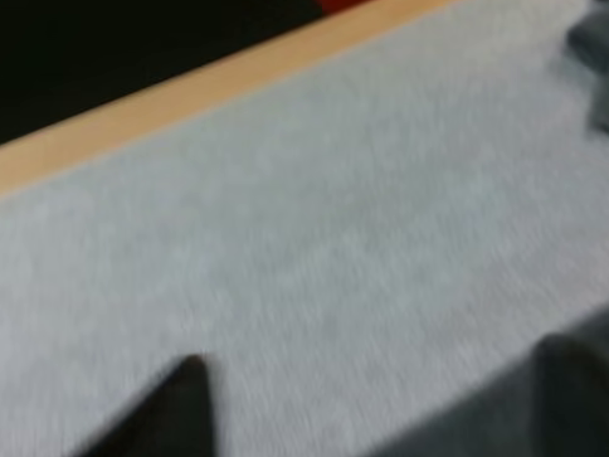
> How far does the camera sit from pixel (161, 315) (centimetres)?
~39.7 centimetres
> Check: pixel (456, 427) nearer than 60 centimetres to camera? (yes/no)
Yes
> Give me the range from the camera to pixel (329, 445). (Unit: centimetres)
~35.3 centimetres
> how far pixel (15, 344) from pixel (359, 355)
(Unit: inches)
~6.8 inches
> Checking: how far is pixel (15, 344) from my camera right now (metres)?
~0.396 metres
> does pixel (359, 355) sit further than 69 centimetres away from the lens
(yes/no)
No
